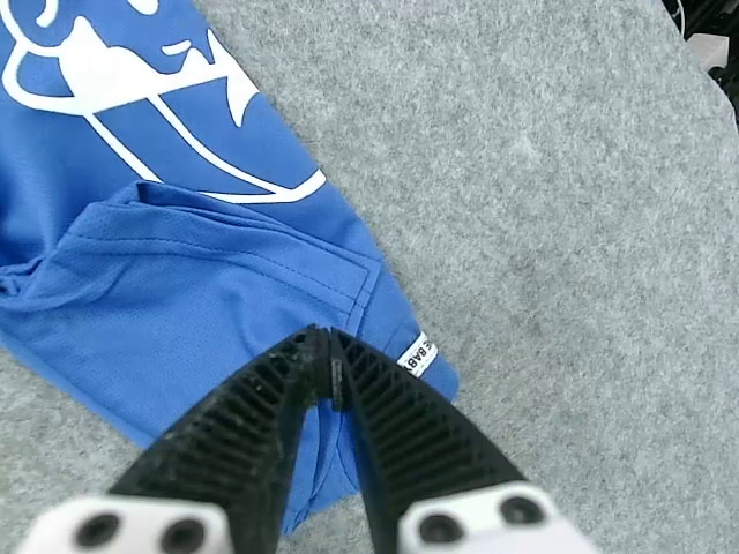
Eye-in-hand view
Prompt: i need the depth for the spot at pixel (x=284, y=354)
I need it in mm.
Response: That's 120 millimetres.

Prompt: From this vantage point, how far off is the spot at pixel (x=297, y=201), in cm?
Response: Approximately 21.2 centimetres.

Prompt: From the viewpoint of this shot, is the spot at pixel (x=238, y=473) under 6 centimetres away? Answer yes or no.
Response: No.

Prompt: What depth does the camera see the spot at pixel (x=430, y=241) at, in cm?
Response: Approximately 24.1 centimetres.

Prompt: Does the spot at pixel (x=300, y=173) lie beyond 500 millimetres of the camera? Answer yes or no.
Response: No.

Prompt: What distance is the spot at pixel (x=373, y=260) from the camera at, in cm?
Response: It's about 21.9 centimetres away.

